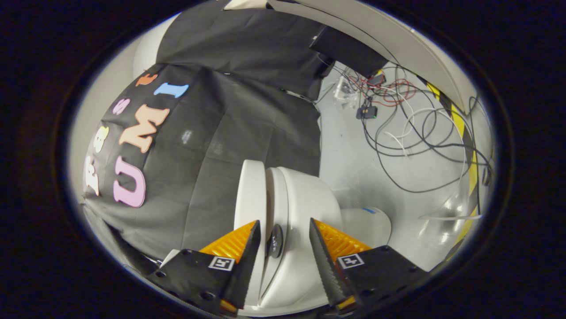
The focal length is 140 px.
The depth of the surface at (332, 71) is 83.9cm.
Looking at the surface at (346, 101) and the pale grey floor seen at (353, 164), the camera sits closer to the pale grey floor seen at (353, 164).
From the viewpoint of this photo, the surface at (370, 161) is 47.7cm away.
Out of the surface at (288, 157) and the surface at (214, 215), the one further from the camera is the surface at (288, 157).
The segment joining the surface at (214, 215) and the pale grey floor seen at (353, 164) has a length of 68.6cm.
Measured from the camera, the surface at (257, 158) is 75.2cm away.
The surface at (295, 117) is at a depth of 92.7cm.
